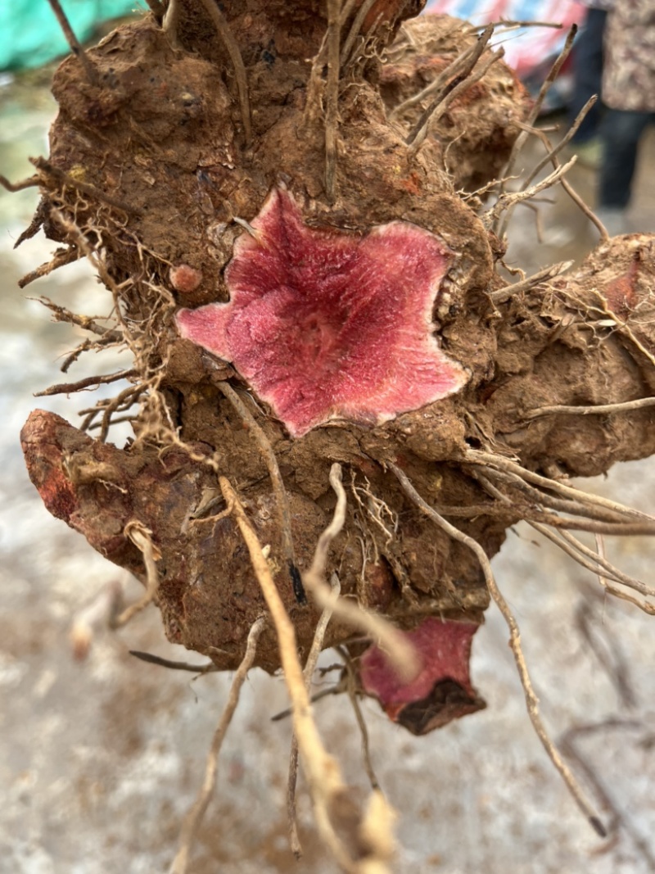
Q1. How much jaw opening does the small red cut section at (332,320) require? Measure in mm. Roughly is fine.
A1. 63 millimetres

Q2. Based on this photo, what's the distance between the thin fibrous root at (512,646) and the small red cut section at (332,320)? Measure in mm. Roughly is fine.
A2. 81 millimetres

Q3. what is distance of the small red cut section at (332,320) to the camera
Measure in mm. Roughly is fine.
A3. 214 millimetres

